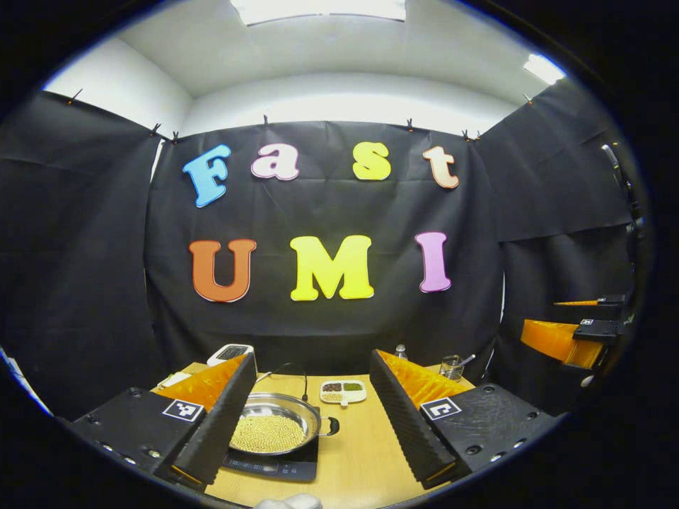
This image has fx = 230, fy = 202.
Need to know if the spot at pixel (482,156) is further from the camera than the spot at pixel (147,380).
A: Yes
B: No
A
What's the depth to the spot at pixel (153,184)?
A: 32.1 inches
B: 18.5 inches
A
Along the viewing direction, how far away is the spot at pixel (413,146)?
A: 71.6 inches
B: 40.1 inches
B
What depth would a depth sensor at the camera report for the spot at pixel (250,348)?
A: 132.4 inches
B: 60.4 inches
C: 27.6 inches
C
